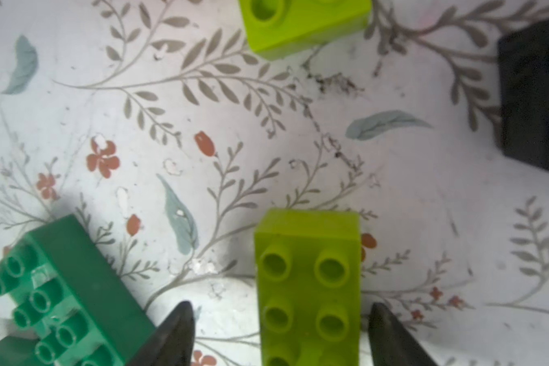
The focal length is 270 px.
| jaw tip to the lime base brick at pixel (x=307, y=244) distance (centimetres) | 3.4 |
